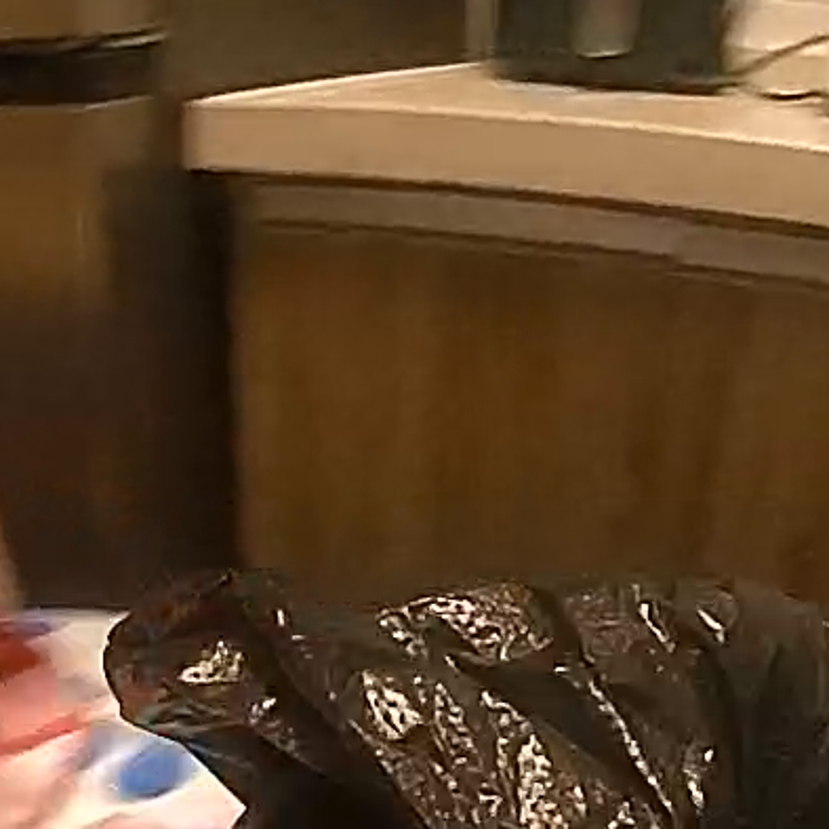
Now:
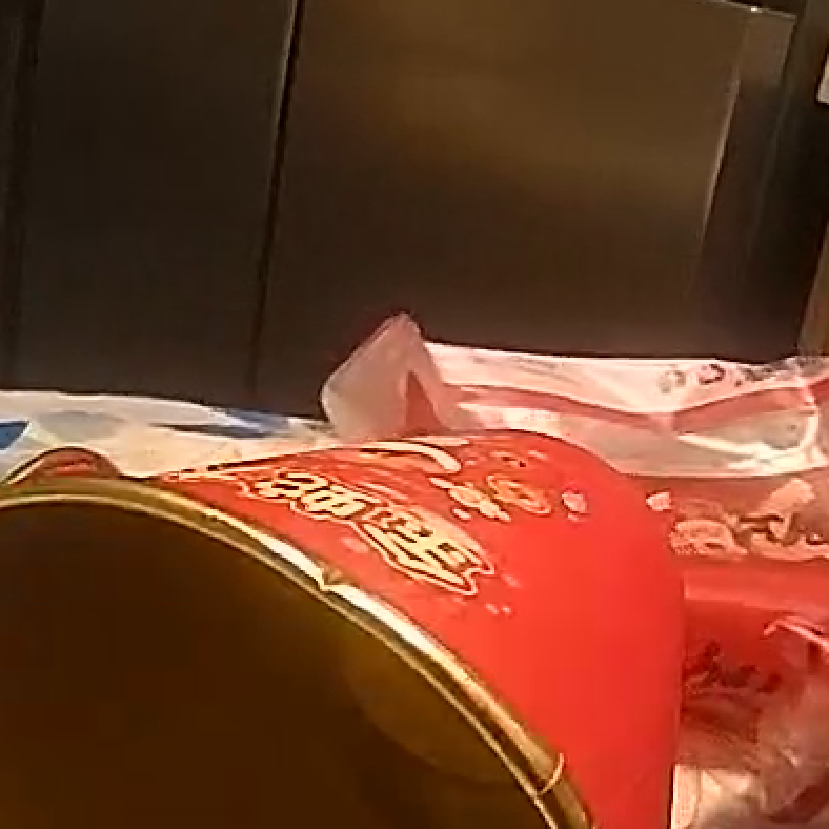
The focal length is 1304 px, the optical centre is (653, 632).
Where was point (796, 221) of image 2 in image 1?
[208, 282]
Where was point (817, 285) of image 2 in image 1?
[235, 340]
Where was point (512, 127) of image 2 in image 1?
out of view
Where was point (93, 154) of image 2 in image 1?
out of view
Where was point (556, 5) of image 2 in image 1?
out of view
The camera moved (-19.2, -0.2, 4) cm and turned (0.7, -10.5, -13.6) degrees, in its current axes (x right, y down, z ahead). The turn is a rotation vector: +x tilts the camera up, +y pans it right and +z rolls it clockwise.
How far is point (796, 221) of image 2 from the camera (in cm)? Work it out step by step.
In image 1: (208, 282)
Lens distortion: too large to triangulate
Estimated depth: about 89.2 cm
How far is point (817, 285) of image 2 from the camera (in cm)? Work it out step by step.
In image 1: (235, 340)
Lens distortion: too large to triangulate
Estimated depth: about 90.5 cm
